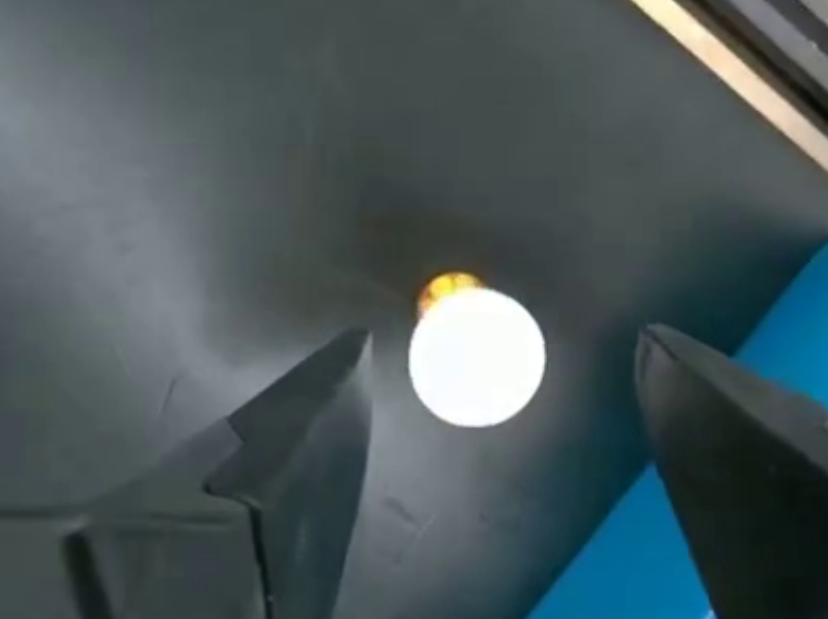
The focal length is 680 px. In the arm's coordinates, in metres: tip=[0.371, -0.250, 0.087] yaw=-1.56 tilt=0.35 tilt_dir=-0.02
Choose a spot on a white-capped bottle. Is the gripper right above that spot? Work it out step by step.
White-capped bottle: pixel (476, 357)
Spot straight below the gripper: (506, 335)
Offset right in the picture: about -0.006 m
Offset up in the picture: about -0.004 m
Picture right, in the arm's axes = (cos(yaw), sin(yaw)) = (cos(-1.56), sin(-1.56)) = (0.011, -1.000)
Picture up, in the arm's axes = (-sin(yaw), cos(yaw)) = (1.000, 0.011)
Move = offset right * picture right + offset up * picture up = -0.006 * (0.011, -1.000) + (-0.004) * (1.000, 0.011) = (-0.004, 0.006) m
New position = tip + move = (0.371, -0.250) + (-0.004, 0.006) = (0.367, -0.244) m
Distance to move = sqrt((-0.004)^2 + 0.006^2) = 0.007 m
Lined up (within 0.02 m)? 0.007 < 0.02, so yes
